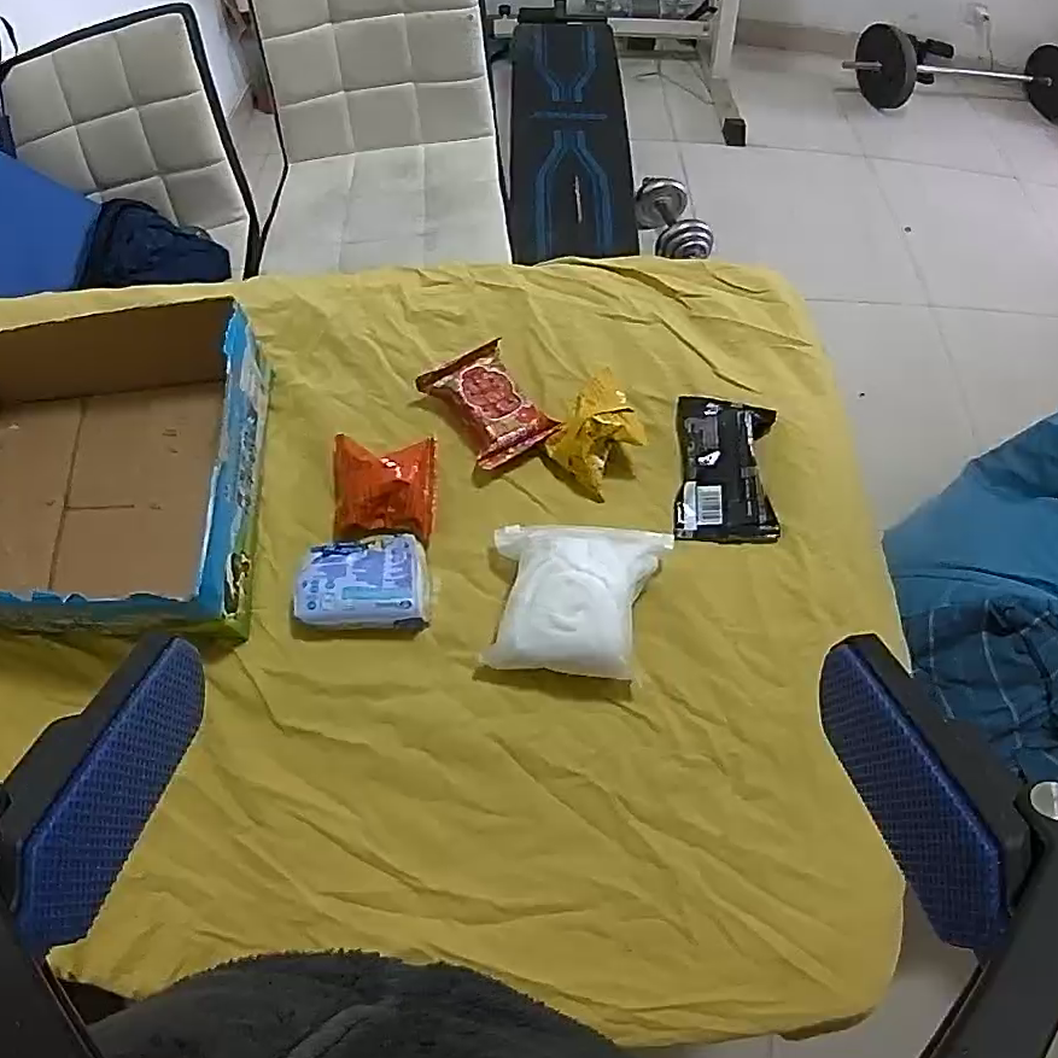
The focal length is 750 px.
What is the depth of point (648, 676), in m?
0.52
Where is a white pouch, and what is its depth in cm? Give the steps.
Pixel: (574, 600)
Edges: (570, 674), (583, 526)
Apparent size = √((583 − 570)² + (674 − 526)²) = 149 px
True size ≈ 10.6 cm
Depth = focal length × true size / apparent size = 750 × 10.6 / 149 = 53.4 cm
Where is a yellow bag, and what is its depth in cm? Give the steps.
Pixel: (598, 432)
Edges: (566, 478), (627, 398)
Apparent size = √((627 − 566)² + (478 − 398)²) = 101 px
True size ≈ 8.1 cm
Depth = focal length × true size / apparent size = 750 × 8.1 / 101 = 60.1 cm
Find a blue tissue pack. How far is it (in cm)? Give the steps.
Pixel: (361, 588)
Edges: (294, 582), (430, 582)
Apparent size = 430 − 294 = 136 px
True size ≈ 10.3 cm
Depth = focal length × true size / apparent size = 750 × 10.3 / 136 = 56.8 cm
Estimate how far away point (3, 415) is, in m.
0.65
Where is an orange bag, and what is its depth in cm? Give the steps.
Pixel: (386, 484)
Edges: (333, 488), (436, 489)
Apparent size = √((436 − 333)² + (489 − 488)²) = 103 px
True size ≈ 8.5 cm
Depth = focal length × true size / apparent size = 750 × 8.5 / 103 = 61.9 cm
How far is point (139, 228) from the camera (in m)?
1.13
